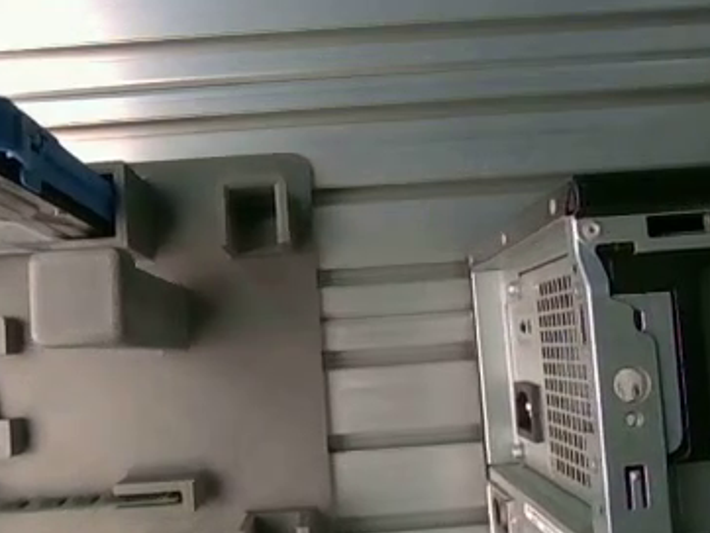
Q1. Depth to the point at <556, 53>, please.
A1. around 38.9 cm

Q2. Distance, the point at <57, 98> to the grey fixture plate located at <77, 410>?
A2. around 15.2 cm

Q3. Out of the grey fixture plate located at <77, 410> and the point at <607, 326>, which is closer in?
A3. the point at <607, 326>

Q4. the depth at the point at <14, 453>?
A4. around 34.9 cm

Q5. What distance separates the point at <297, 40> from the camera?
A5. around 38.7 cm

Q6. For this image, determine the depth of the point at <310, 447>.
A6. around 36.1 cm

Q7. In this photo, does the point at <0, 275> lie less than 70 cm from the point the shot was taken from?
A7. yes

